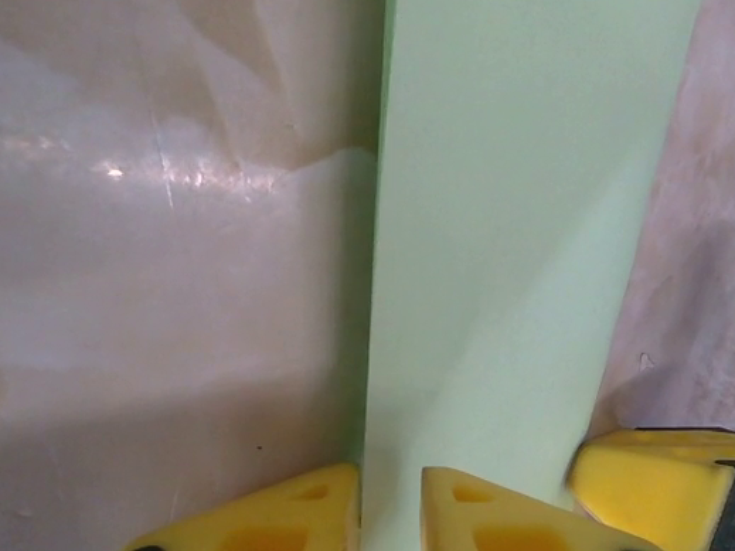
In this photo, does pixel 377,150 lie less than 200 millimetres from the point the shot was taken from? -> yep
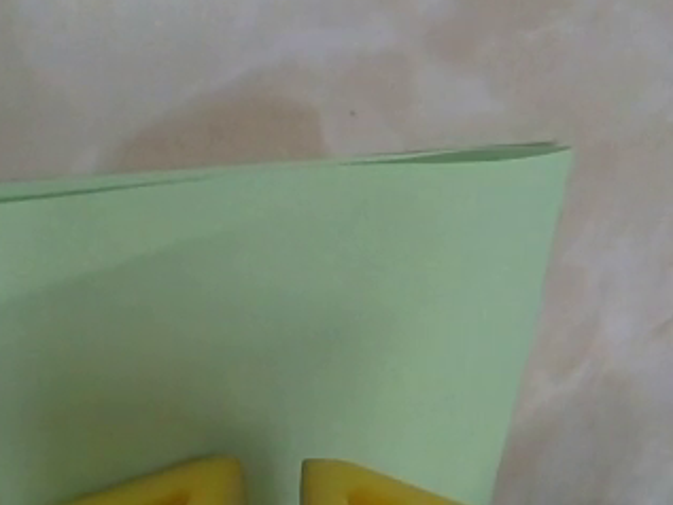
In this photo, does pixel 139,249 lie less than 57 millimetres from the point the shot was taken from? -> nope
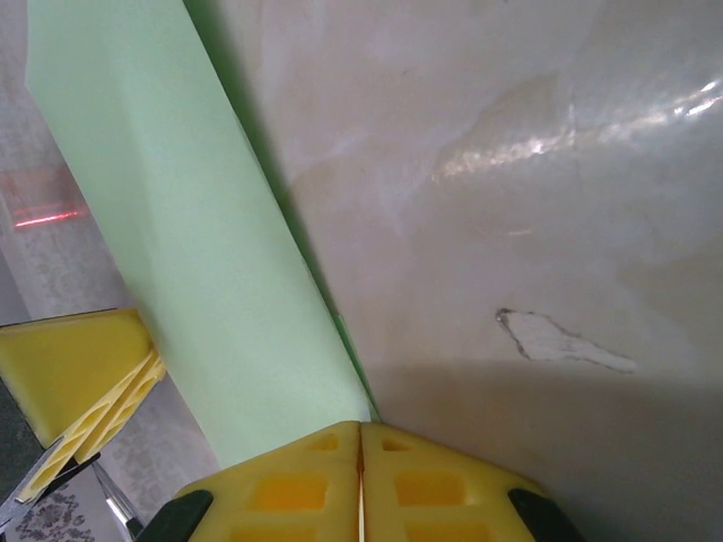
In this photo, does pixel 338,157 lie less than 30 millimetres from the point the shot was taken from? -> nope
